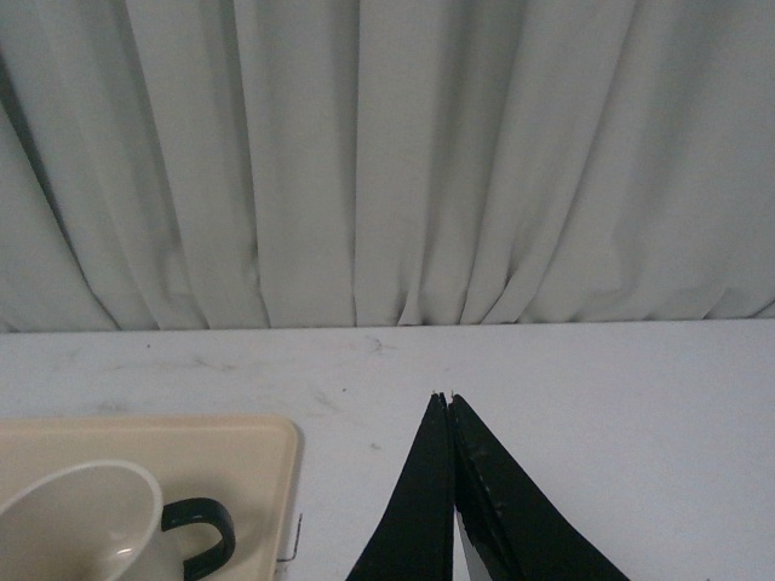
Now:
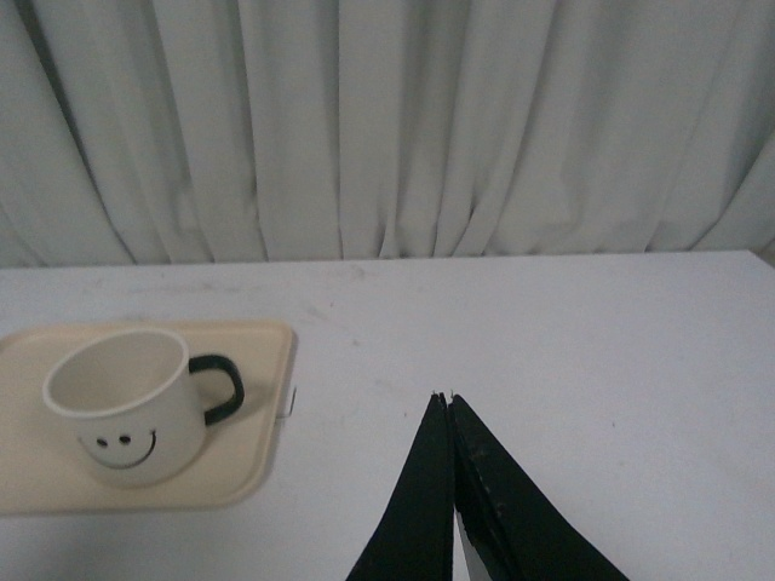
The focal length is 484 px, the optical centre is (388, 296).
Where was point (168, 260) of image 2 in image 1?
[156, 327]
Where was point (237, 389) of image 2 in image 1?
[226, 538]
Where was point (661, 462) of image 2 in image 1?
out of view
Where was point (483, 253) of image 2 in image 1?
[518, 321]
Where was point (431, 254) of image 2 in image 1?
[458, 321]
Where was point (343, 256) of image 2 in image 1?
[357, 323]
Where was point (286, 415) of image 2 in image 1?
[289, 558]
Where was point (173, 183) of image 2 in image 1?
[161, 245]
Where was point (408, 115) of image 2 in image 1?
[438, 171]
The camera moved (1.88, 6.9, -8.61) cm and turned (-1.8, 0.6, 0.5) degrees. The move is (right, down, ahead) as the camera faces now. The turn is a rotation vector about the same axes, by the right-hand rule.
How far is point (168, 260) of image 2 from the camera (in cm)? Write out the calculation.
Same point in image 1: (156, 327)
Lens distortion: small
With the camera's turn undone = (156, 327) rotated by (1.8, -0.6, -0.5) degrees = (150, 314)
Disparity in y = 314 - 260 = 54 px
Pixels from centre = 314 - 296 = 18 px
Depth = (focal length × move down - pixels from centre × move ahead) / disparity = (484 × 6.9 - 18 × (-8.61)) / 54 = (3339.6 - (-154.98)) / 54 = 3494.58 / 54 = 64.7 cm
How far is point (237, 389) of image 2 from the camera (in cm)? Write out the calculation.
Same point in image 1: (226, 538)
Lens distortion: small
With the camera's turn undone = (226, 538) rotated by (1.8, -0.6, -0.5) degrees = (225, 521)
Disparity in y = 521 - 389 = 132 px
Pixels from centre = 521 - 296 = 225 px
Depth = (focal length × move down - pixels from centre × move ahead) / disparity = (484 × 6.9 - 225 × (-8.61)) / 132 = (3339.6 - (-1937.25)) / 132 = 5276.85 / 132 = 40.0 cm
